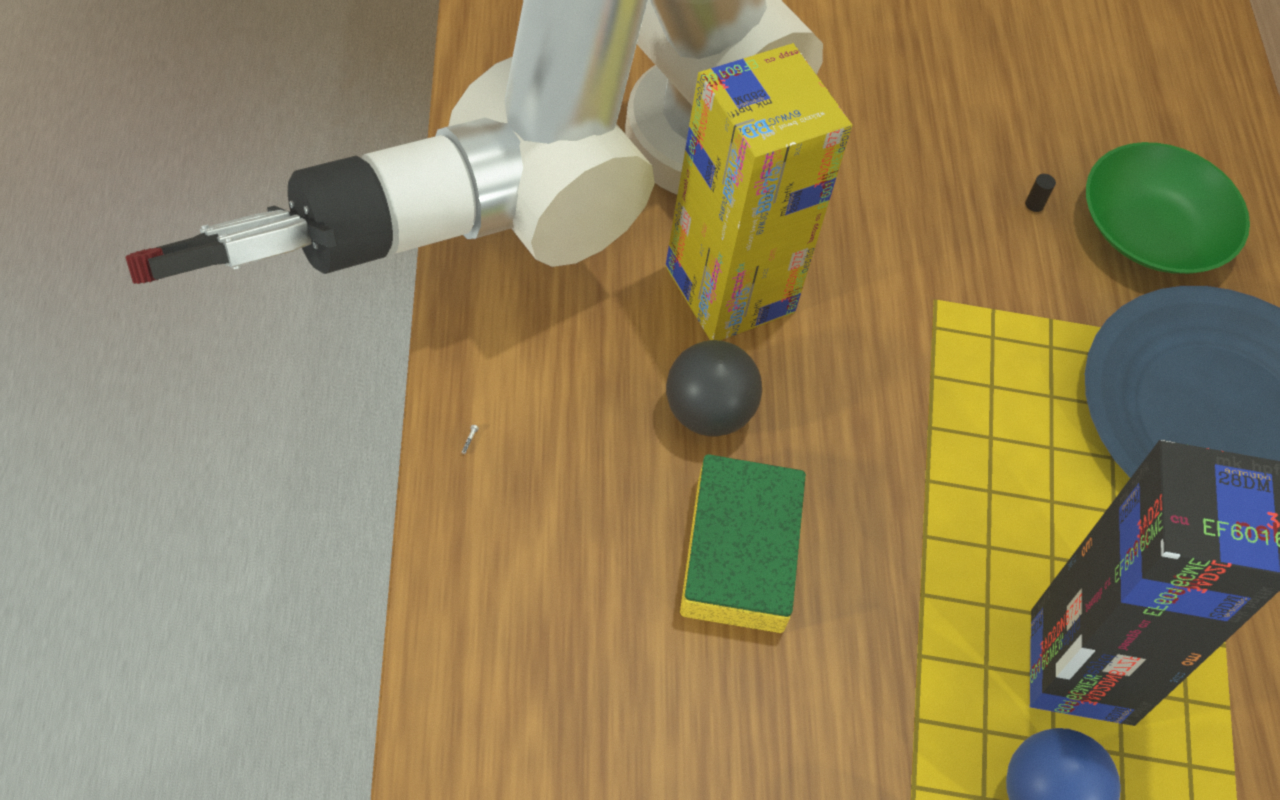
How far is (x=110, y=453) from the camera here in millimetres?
1877

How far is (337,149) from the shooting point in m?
2.164

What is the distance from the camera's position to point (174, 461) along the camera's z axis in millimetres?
1879

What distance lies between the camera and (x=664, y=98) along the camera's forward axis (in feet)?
3.867

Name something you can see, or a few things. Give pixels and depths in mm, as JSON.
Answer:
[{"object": "bowl", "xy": [1167, 208], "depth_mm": 1208}]

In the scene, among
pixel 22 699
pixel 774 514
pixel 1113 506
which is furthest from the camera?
pixel 22 699

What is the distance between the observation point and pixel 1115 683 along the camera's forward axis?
0.924 meters

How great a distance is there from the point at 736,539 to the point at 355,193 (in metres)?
0.329

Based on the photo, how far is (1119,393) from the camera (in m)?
1.099

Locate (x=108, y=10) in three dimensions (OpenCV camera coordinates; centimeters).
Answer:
(-79.9, -58.5, 226.6)

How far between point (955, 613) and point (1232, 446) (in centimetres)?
25.8

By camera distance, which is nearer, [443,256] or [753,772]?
[753,772]

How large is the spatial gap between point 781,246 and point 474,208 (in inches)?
8.35

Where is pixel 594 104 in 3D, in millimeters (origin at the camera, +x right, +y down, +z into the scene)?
(-29, -189, 966)

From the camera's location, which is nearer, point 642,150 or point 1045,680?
point 1045,680

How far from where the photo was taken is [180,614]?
5.820ft

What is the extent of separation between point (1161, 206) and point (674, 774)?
0.619 m

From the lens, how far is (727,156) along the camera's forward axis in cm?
96.6
